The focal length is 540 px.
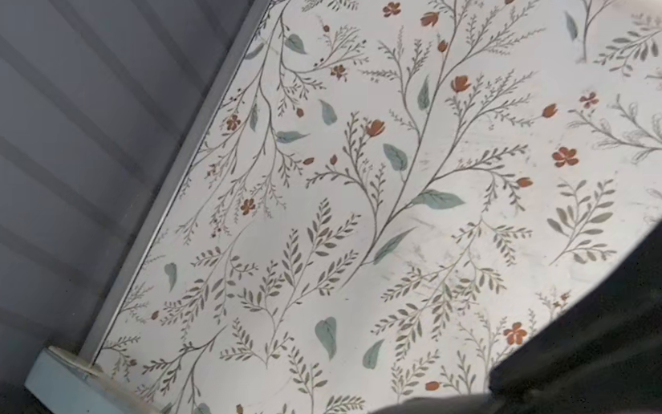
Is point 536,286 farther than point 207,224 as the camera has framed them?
No

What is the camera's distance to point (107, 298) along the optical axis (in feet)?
1.629

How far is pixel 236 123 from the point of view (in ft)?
1.771

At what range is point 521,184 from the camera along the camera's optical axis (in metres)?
0.415

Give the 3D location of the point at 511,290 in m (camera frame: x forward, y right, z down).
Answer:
(0.381, 0.124, 0.057)

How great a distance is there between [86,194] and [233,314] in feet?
0.577

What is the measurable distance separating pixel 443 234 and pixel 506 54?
0.502 ft

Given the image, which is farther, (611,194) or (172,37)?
(172,37)

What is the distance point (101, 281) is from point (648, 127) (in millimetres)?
472

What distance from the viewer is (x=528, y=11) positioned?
485mm

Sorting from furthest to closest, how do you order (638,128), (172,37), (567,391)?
(172,37)
(638,128)
(567,391)

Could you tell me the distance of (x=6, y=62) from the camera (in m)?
0.409

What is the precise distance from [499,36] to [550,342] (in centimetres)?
42.1

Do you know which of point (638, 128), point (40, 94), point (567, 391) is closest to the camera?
point (567, 391)

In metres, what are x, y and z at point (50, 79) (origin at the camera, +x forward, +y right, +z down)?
(0.441, -0.227, -0.092)

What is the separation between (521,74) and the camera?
45.9 centimetres

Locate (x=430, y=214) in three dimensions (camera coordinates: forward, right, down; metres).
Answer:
(0.428, 0.075, 0.009)

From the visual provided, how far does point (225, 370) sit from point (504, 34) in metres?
0.342

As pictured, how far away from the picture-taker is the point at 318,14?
56.7 centimetres

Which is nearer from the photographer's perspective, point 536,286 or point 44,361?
point 536,286

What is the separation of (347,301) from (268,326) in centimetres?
6.8

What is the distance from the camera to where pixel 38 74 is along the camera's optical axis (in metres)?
0.433

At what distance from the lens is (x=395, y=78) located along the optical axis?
19.69 inches
